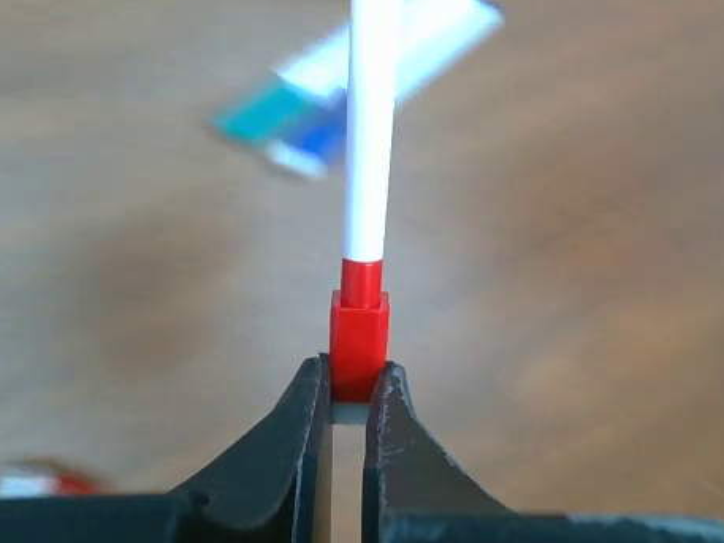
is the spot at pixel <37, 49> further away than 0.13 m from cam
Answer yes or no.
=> Yes.
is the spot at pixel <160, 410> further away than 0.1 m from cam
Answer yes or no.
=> Yes.
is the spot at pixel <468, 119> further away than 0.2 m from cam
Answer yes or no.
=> Yes.
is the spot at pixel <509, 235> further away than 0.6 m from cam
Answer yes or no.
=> No.
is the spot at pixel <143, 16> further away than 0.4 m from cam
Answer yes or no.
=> No.
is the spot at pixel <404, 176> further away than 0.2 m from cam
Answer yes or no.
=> Yes.
